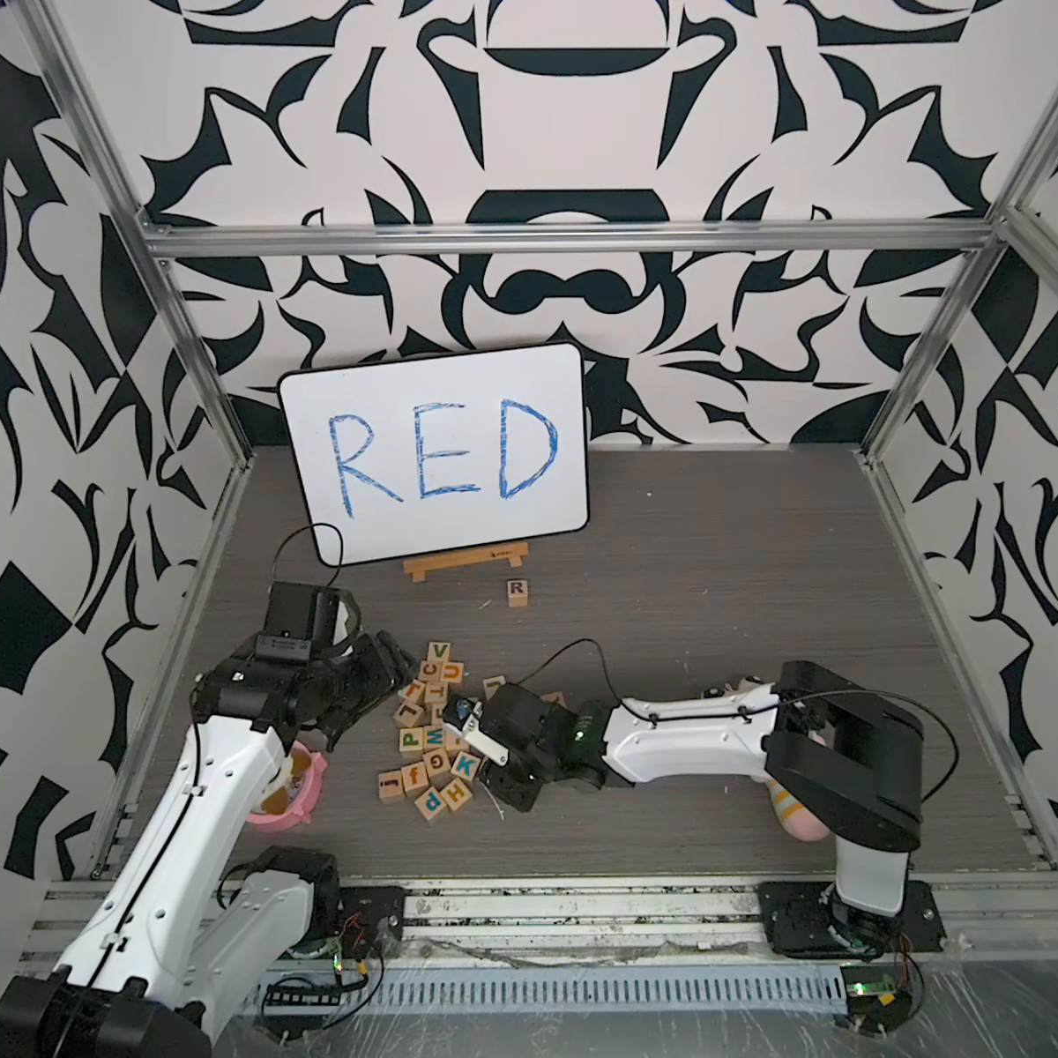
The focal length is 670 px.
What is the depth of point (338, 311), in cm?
104.8
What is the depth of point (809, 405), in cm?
120.7
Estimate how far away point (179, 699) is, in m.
0.95
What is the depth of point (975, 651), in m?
1.03
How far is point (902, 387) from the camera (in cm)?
115.1
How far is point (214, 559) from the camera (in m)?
1.13
